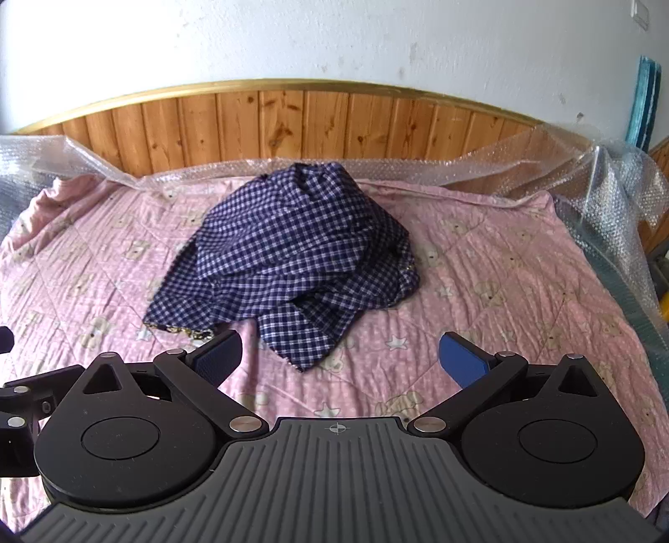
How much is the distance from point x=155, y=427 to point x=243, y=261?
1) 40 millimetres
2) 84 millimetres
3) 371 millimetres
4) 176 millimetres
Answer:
3) 371 millimetres
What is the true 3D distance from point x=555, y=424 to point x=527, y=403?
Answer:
10 millimetres
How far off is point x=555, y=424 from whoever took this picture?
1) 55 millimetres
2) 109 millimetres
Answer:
1) 55 millimetres
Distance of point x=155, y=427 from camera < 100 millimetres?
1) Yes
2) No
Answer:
1) Yes
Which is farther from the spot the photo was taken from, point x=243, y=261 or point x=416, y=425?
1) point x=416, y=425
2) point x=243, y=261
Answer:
2) point x=243, y=261
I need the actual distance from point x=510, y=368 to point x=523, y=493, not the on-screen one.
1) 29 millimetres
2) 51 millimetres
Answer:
2) 51 millimetres
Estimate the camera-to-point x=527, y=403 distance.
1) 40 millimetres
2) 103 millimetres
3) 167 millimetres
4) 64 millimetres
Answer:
4) 64 millimetres
